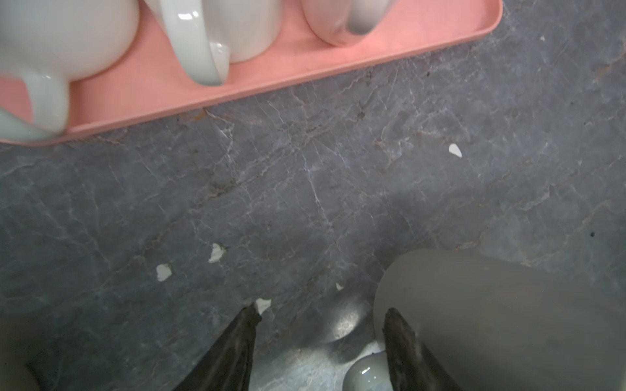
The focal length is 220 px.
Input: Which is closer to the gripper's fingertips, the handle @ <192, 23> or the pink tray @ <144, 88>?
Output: The handle
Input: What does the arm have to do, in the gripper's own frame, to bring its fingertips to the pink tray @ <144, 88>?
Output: Left: 10.9 centimetres, up: 8.1 centimetres, forward: 9.0 centimetres
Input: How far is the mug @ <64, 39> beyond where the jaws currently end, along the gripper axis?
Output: About 6.6 centimetres
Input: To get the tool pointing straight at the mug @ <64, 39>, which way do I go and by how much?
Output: Left: 12.3 centimetres, up: 10.2 centimetres
